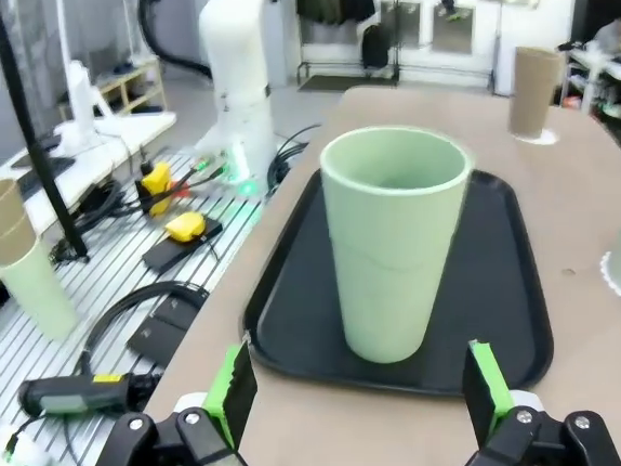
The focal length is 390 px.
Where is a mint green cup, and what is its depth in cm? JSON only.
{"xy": [403, 212], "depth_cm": 19.8}
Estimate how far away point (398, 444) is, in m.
0.24
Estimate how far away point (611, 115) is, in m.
2.27
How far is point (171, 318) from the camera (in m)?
0.51
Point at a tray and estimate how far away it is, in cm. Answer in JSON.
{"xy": [489, 299], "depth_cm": 34.5}
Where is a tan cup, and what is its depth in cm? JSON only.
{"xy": [537, 66], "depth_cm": 55.0}
